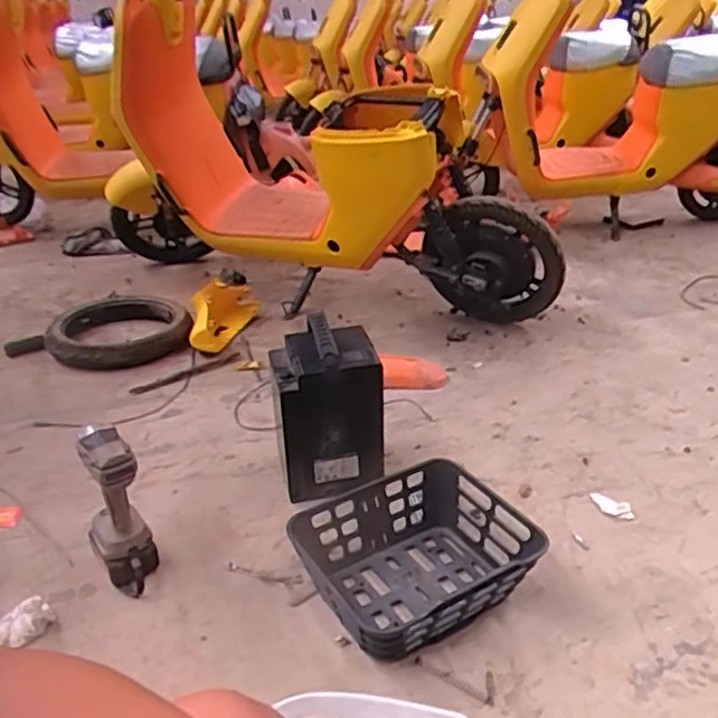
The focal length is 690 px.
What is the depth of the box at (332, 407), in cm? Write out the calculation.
Edge pixels: (318, 311), (340, 494)
True size across the view ≈ 32.4 cm
Size in pixels = sqrt((340 - 318)^2 + (494 - 311)^2) = 184 px
Depth = focal length * true size / size in pixels = 690 * 32.4 / 184 = 121.5 cm
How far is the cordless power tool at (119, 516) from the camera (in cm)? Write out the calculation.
Edge pixels: (95, 426), (136, 598)
True size across the view ≈ 26.0 cm
Size in pixels = sqrt((136 - 95)^2 + (598 - 426)^2) = 177 px
Depth = focal length * true size / size in pixels = 690 * 26.0 / 177 = 101.4 cm
